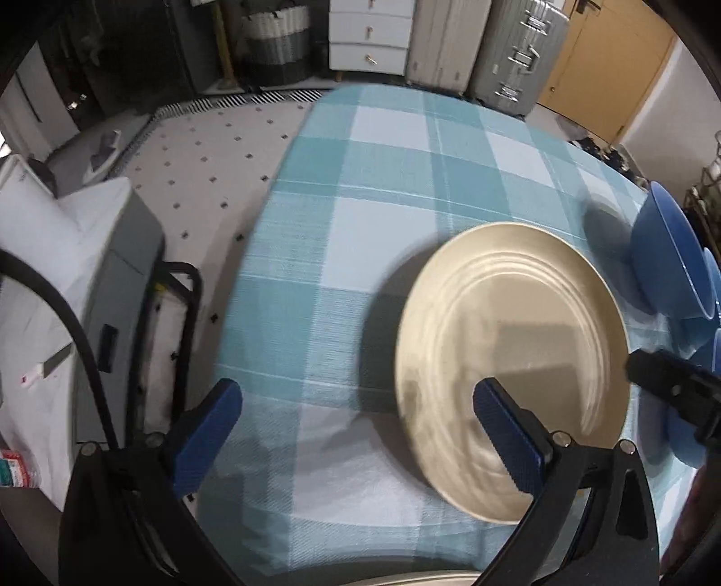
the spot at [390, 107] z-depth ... 9.8 inches.
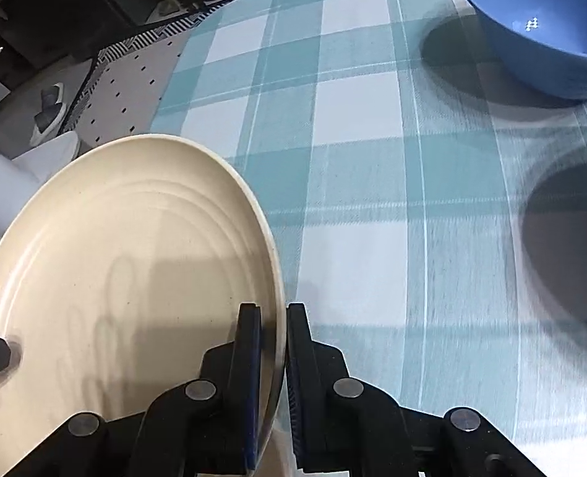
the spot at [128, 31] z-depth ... 60.1 inches.
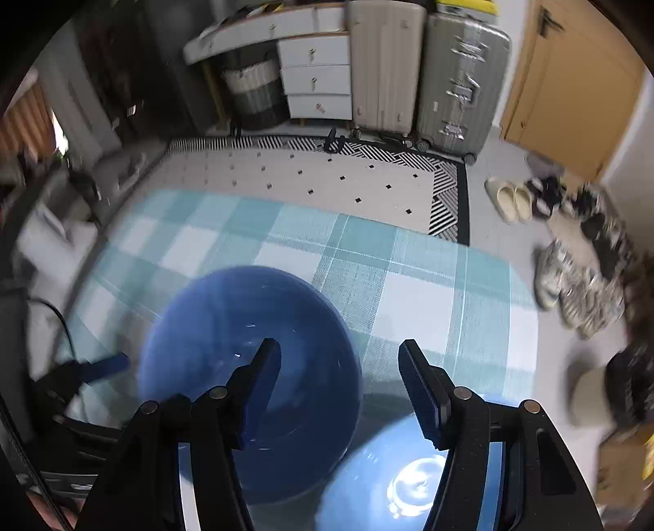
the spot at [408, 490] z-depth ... 6.3 inches.
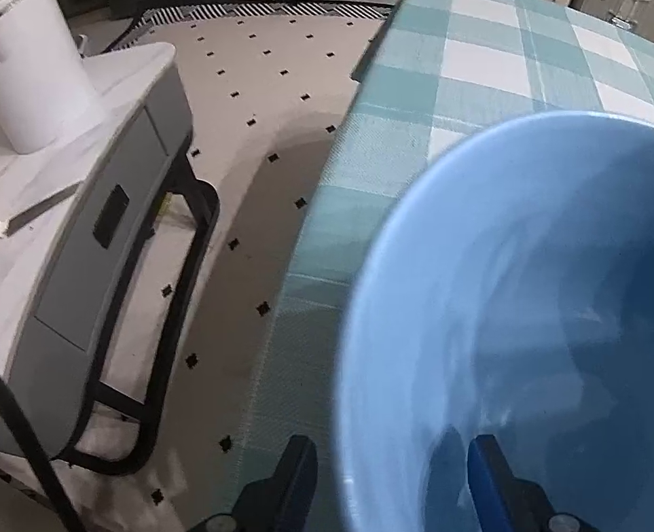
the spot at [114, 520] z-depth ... 20.5 inches.
